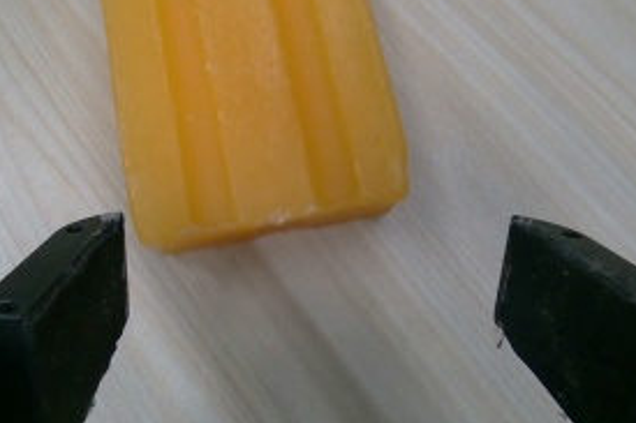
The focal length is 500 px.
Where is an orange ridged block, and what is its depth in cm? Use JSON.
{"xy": [264, 144], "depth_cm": 12.6}
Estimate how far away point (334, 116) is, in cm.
12.7
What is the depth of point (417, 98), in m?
0.158
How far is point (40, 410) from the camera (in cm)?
6.7
